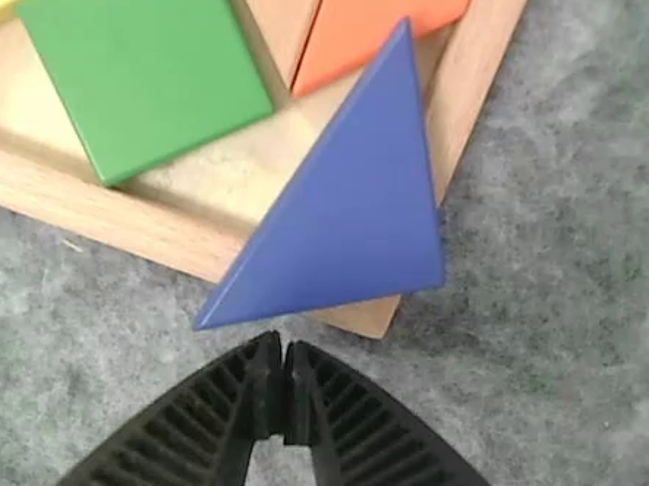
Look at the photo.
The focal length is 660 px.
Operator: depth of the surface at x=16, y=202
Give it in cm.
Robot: 12.6cm
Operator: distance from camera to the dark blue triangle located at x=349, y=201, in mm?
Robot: 118mm
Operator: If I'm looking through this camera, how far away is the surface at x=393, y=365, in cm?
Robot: 14.4cm
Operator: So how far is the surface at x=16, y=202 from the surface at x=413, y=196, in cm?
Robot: 7.5cm
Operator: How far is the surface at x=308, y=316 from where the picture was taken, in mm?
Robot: 141mm
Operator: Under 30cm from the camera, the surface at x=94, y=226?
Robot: yes
